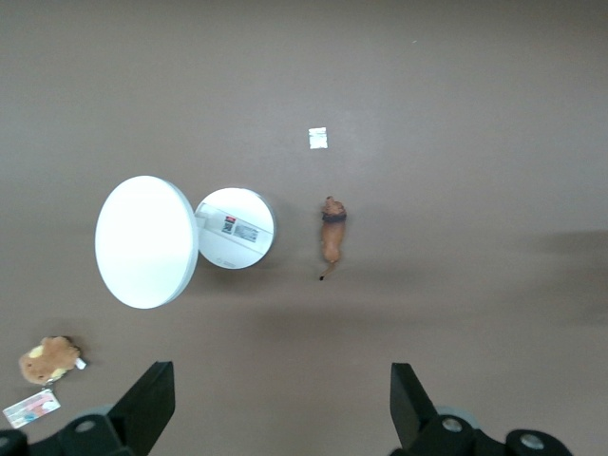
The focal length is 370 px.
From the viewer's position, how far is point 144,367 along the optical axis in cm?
59.1

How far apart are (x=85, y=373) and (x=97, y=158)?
1.144ft

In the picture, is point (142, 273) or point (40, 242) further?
point (40, 242)

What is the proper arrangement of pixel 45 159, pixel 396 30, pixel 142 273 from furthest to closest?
1. pixel 45 159
2. pixel 396 30
3. pixel 142 273

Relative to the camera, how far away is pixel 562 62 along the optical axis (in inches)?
20.50

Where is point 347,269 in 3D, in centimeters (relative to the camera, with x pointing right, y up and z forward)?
(6.1, -5.7, 56.3)

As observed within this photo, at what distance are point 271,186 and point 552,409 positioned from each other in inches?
22.19

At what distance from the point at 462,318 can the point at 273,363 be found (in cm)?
30.3

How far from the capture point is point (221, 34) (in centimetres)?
52.9

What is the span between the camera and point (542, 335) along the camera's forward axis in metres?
0.565

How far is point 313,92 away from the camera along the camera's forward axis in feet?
1.756

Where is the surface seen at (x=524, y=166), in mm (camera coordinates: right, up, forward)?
(321, 96, 539)

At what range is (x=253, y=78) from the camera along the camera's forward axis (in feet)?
1.756

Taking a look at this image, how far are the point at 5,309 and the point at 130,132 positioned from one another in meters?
0.353

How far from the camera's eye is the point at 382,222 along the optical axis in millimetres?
554

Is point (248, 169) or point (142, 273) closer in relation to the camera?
point (142, 273)

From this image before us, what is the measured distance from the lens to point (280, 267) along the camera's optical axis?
22.29 inches
